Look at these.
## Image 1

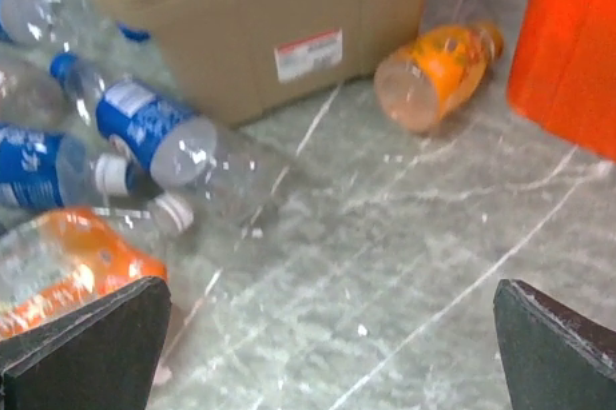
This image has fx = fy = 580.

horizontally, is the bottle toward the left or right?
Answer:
right
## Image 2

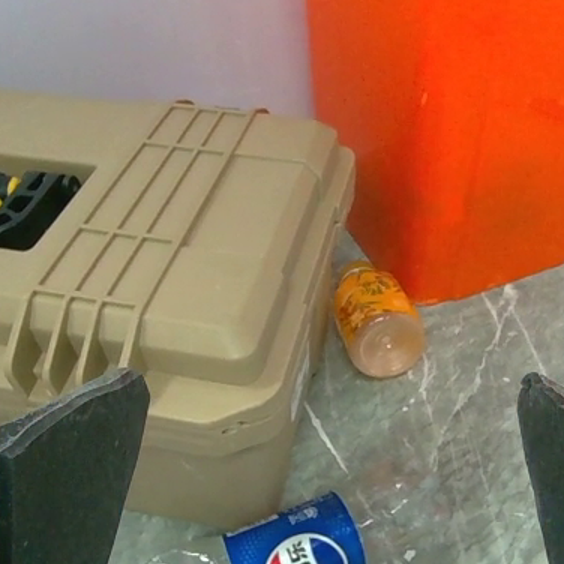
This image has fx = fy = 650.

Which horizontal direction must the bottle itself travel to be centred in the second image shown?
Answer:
left
